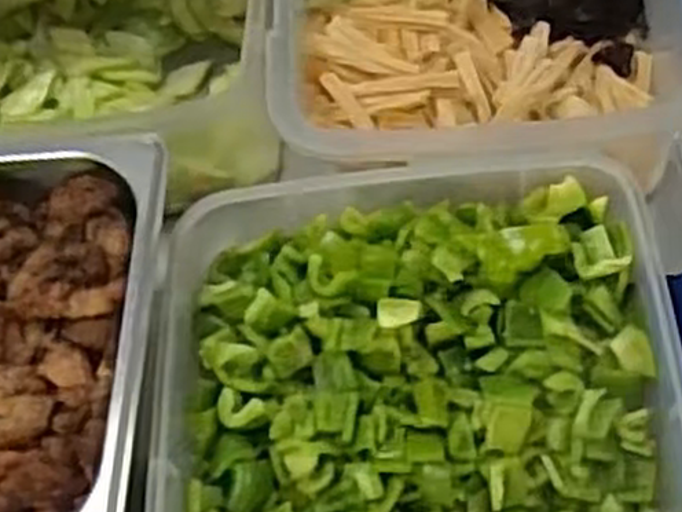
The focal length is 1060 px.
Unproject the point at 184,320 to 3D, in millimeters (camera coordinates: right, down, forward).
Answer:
(-86, 35, 612)

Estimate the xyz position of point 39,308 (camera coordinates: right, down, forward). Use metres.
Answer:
(-0.159, 0.028, 0.594)

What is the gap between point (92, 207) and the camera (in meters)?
0.63

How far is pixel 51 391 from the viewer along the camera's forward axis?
57.8 cm

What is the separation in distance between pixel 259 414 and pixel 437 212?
154mm

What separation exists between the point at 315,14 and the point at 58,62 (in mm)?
209

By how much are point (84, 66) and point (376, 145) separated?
280 millimetres

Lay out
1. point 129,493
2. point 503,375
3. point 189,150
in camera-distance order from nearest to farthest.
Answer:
point 129,493 < point 503,375 < point 189,150

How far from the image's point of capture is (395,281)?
61.9cm

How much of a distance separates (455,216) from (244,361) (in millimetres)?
147

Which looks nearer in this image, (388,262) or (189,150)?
(388,262)

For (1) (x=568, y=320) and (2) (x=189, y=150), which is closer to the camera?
(1) (x=568, y=320)

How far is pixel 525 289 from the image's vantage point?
606 millimetres

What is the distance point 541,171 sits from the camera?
2.042ft

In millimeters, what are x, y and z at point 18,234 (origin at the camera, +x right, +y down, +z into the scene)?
(-184, -13, 643)

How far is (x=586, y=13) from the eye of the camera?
2.539ft

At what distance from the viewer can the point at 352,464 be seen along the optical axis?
57.8 centimetres

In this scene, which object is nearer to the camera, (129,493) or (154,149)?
(129,493)

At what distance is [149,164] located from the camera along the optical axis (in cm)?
62.7

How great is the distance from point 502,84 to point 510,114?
0.03m

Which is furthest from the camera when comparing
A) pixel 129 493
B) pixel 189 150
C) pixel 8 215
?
pixel 189 150

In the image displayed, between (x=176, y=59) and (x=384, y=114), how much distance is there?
25.1 centimetres

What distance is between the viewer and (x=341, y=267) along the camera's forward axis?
62.0cm
